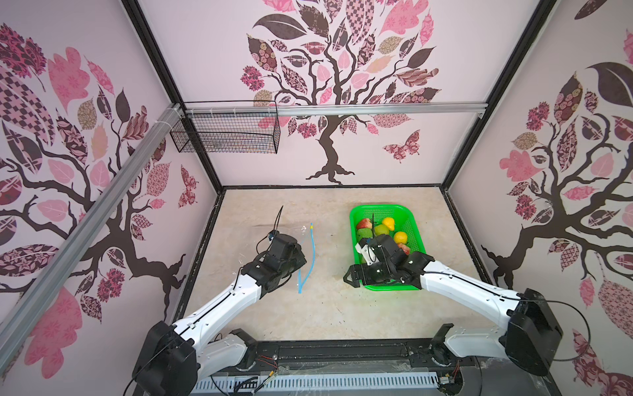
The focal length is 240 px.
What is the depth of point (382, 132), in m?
1.060
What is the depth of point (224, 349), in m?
0.570
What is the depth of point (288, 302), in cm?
87.7
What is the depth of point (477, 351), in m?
0.565
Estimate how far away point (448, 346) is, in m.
0.632
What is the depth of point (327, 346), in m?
0.791
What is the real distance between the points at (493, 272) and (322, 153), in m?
0.880
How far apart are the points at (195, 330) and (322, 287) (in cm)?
53.2
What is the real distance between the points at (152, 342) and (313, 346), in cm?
50.9
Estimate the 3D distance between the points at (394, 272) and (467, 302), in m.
0.170
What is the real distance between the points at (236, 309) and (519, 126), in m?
1.000
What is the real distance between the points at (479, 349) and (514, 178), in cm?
60.7
